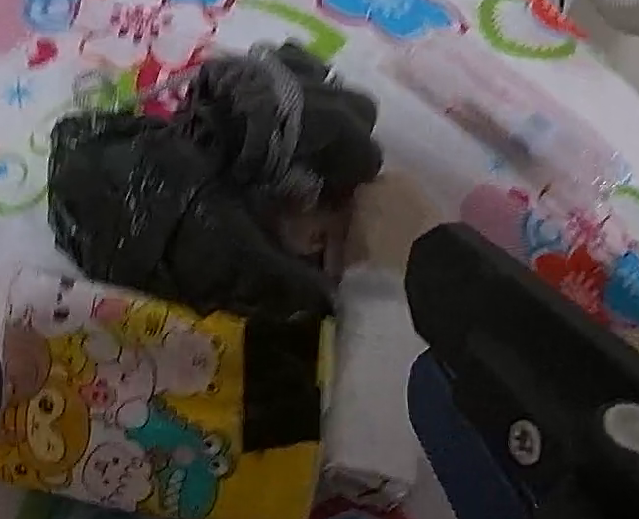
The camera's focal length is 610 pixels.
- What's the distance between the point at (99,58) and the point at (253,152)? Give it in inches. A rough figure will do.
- 5 in
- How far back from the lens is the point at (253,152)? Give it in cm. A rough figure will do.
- 16 cm
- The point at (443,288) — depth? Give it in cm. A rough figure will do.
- 9 cm
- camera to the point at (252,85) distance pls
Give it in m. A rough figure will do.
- 0.16 m
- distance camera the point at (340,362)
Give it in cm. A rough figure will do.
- 16 cm
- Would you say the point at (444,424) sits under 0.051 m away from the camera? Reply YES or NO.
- NO
